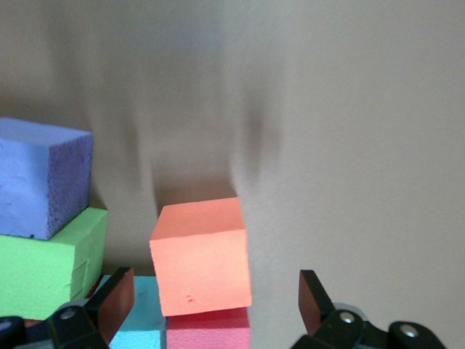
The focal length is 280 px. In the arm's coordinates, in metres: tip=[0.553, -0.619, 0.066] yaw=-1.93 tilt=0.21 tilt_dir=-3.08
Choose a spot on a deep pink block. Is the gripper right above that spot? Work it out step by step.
Deep pink block: at (221, 329)
Spot straight below the gripper: (216, 279)
Error right in the image ≈ 0.001 m
Error up in the image ≈ -0.038 m
Image right, in the arm's axes = (cos(yaw), sin(yaw)) = (cos(-1.93), sin(-1.93)) = (-0.352, -0.936)
Image up, in the arm's axes = (-sin(yaw), cos(yaw)) = (0.936, -0.352)
Move = error right × image right + error up × image up = 0.001 × (-0.352, -0.936) + (-0.038) × (0.936, -0.352) = (-0.036, 0.012) m
Target = tip + move = (0.553, -0.619) + (-0.036, 0.012) = (0.517, -0.607) m
Distance to move = √((-0.036)² + 0.012²) = 0.038 m
Lined up (within 0.02 m)? 0.038 ≥ 0.02, so no
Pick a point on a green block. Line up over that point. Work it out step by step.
Green block: at (44, 274)
Spot straight below the gripper: (216, 279)
Error right in the image ≈ -0.105 m
Error up in the image ≈ 0.003 m
Image right, in the arm's axes = (cos(yaw), sin(yaw)) = (cos(-1.93), sin(-1.93)) = (-0.352, -0.936)
Image up, in the arm's axes = (-sin(yaw), cos(yaw)) = (0.936, -0.352)
Move = error right × image right + error up × image up = -0.105 × (-0.352, -0.936) + 0.003 × (0.936, -0.352) = (0.040, 0.097) m
Target = tip + move = (0.553, -0.619) + (0.040, 0.097) = (0.593, -0.522) m
Distance to move = √(0.040² + 0.097²) = 0.105 m
Lined up to begin with (within 0.02 m)? 0.105 ≥ 0.02, so no
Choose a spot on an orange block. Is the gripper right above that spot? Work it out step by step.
Orange block: at (199, 238)
Spot straight below the gripper: (216, 279)
Error right in the image ≈ -0.009 m
Error up in the image ≈ 0.028 m
Image right, in the arm's axes = (cos(yaw), sin(yaw)) = (cos(-1.93), sin(-1.93)) = (-0.352, -0.936)
Image up, in the arm's axes = (-sin(yaw), cos(yaw)) = (0.936, -0.352)
Move = error right × image right + error up × image up = -0.009 × (-0.352, -0.936) + 0.028 × (0.936, -0.352) = (0.029, -0.001) m
Target = tip + move = (0.553, -0.619) + (0.029, -0.001) = (0.582, -0.620) m
Distance to move = √(0.029² + (-0.001)²) = 0.029 m
Lined up (within 0.02 m)? 0.029 ≥ 0.02, so no
